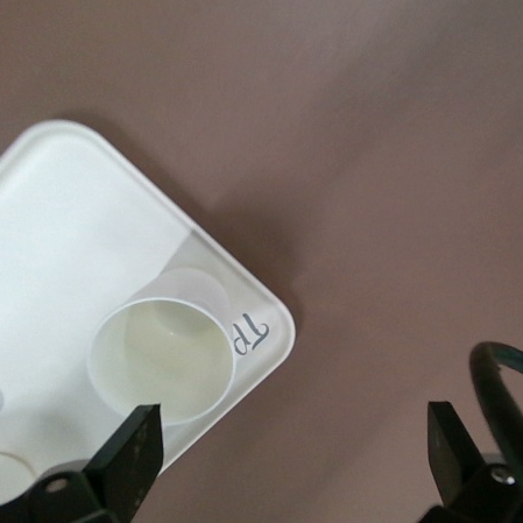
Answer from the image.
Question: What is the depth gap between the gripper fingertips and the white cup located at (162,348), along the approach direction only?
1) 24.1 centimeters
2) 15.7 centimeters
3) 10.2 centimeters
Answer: 2)

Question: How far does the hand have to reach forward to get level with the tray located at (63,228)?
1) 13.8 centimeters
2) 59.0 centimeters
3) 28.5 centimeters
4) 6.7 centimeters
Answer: 1)

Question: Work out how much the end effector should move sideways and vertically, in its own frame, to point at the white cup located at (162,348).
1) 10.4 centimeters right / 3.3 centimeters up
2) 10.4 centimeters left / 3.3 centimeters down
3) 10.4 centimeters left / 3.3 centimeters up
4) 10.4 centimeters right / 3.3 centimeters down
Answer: 2)

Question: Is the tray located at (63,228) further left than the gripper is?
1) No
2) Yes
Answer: 2)

